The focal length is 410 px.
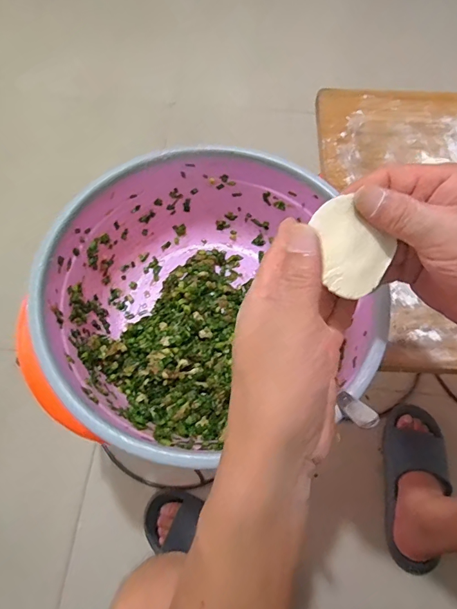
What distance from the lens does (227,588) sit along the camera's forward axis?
21.3 cm

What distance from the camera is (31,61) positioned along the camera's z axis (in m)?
1.357

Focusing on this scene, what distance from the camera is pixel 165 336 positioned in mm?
399

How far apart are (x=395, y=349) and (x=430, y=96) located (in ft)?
1.242

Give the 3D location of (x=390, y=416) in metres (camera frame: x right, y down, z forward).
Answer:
(0.314, 0.218, 0.799)

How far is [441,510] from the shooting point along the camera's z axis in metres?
0.638

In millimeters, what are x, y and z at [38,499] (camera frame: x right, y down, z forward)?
(-397, 409, 863)

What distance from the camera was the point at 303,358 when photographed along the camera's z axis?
0.209 meters

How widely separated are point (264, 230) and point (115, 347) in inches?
8.13

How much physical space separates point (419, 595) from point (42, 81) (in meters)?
1.698

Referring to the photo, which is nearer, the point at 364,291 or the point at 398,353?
the point at 364,291

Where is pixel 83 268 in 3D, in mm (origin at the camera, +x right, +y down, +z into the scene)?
(-141, -35, 403)

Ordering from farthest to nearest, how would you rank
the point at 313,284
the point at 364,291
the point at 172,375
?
the point at 172,375 > the point at 364,291 > the point at 313,284

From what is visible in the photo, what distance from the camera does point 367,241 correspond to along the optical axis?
0.849ft

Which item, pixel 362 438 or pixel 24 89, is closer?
pixel 362 438

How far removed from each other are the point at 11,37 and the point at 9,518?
1427mm

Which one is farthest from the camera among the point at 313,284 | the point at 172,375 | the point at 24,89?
the point at 24,89

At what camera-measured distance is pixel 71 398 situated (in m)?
0.304

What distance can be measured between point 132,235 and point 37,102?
1207mm

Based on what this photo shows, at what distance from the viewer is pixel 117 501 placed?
0.789 m

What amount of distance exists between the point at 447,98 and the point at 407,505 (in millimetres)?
629

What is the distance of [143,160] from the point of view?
39.7 centimetres

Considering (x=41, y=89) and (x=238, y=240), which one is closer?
(x=238, y=240)
